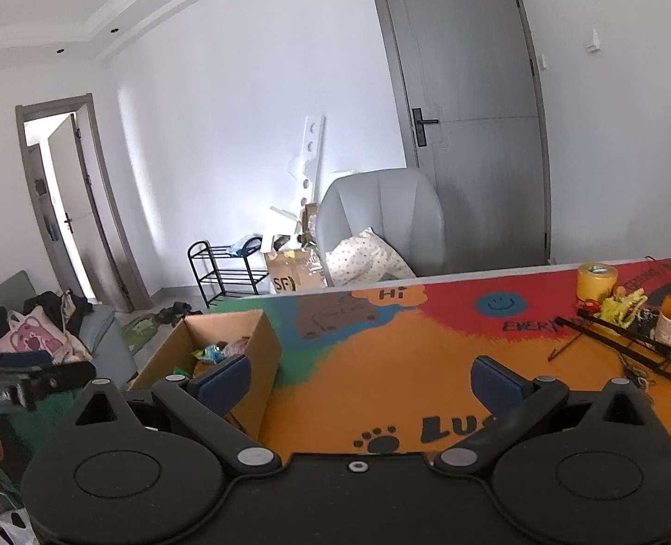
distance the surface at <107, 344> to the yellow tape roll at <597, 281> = 6.6 feet.
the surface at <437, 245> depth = 3.7 feet.
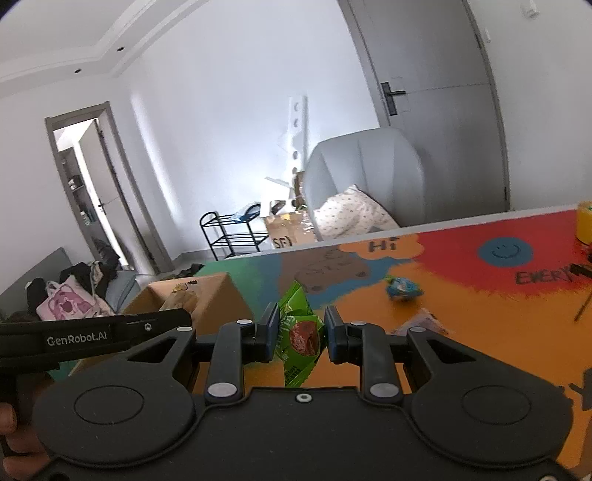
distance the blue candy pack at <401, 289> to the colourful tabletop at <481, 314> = 0.3 feet.
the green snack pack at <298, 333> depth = 0.4 feet.
